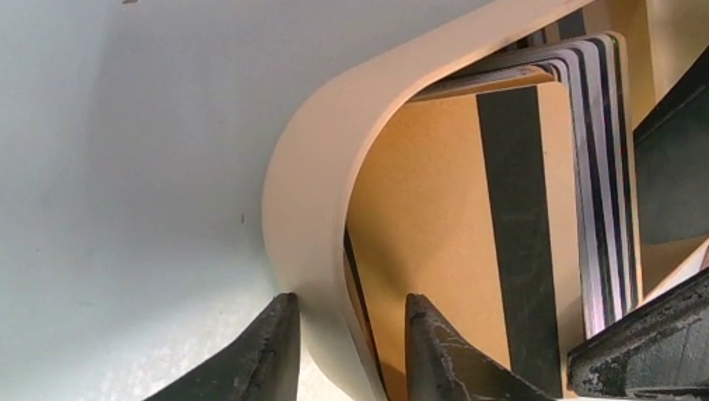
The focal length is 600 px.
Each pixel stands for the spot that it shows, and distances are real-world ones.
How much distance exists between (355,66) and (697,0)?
0.446ft

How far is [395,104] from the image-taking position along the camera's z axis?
0.122 meters

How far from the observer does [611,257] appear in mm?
166

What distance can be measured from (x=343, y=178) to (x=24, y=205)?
0.222 ft

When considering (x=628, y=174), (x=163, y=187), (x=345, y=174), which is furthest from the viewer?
(x=628, y=174)

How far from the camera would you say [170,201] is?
0.144 m

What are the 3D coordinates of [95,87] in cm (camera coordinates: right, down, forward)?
(-5.5, -2.4, 13.1)

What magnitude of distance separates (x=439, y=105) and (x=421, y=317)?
4.7 centimetres

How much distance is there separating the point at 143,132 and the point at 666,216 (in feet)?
0.492

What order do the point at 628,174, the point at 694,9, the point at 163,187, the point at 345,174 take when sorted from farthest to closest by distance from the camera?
the point at 694,9 → the point at 628,174 → the point at 163,187 → the point at 345,174

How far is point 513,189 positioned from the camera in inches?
5.64

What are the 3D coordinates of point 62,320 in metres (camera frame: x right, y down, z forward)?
(-0.066, 0.027, 0.134)

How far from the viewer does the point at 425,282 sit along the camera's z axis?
0.149 m

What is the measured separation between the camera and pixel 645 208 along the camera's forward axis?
180 millimetres

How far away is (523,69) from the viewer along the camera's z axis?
145 mm

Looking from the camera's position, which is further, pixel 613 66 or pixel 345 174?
pixel 613 66

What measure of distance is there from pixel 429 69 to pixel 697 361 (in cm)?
8.7

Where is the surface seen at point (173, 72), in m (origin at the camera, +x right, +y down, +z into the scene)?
(-0.041, -0.029, 0.139)

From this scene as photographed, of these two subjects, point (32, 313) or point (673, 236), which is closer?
point (32, 313)

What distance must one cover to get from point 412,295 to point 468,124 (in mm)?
42

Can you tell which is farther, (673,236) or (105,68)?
(673,236)

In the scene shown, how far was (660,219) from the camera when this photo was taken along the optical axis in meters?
0.182

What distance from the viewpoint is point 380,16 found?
169 mm
